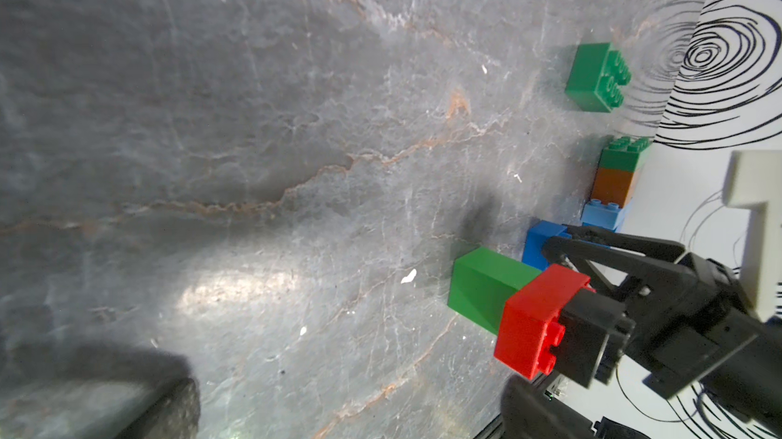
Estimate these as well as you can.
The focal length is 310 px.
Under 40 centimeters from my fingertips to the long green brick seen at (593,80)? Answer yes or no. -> Yes.
